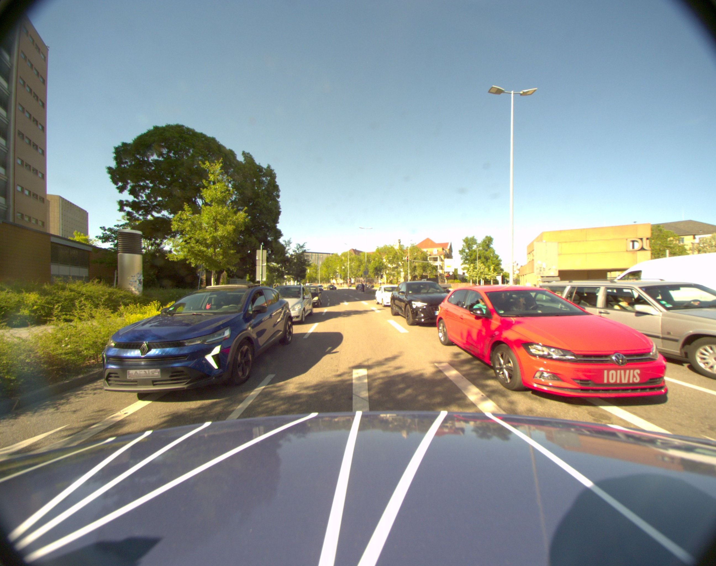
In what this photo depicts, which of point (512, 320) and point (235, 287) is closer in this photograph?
point (512, 320)

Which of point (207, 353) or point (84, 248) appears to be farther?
point (84, 248)

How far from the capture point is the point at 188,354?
10.9ft

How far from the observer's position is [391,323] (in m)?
10.4

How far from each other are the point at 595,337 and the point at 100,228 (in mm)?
23354

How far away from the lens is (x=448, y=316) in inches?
221

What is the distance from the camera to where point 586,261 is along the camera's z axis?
28553mm

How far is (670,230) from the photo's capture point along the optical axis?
7975 centimetres

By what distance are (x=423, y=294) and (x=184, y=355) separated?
8950mm

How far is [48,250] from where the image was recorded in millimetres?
17469

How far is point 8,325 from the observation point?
8.39 metres

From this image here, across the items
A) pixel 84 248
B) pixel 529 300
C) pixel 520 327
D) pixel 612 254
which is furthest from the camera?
pixel 612 254

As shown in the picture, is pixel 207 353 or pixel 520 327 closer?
pixel 207 353

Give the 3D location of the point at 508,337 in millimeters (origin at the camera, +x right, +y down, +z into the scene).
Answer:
(2059, 706, 3482)

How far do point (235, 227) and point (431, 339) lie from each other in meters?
8.07

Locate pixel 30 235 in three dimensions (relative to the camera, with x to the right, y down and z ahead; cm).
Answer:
(-2081, -319, 1591)

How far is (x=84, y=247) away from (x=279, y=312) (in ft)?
88.9

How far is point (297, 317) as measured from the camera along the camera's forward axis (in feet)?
31.9

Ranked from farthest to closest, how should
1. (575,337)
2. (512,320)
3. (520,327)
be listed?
(512,320), (520,327), (575,337)

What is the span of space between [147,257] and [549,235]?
3938 cm

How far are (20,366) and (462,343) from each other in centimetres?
708

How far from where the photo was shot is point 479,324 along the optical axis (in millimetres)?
4099

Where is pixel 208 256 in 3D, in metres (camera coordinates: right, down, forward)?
(-5.79, -1.11, 9.65)
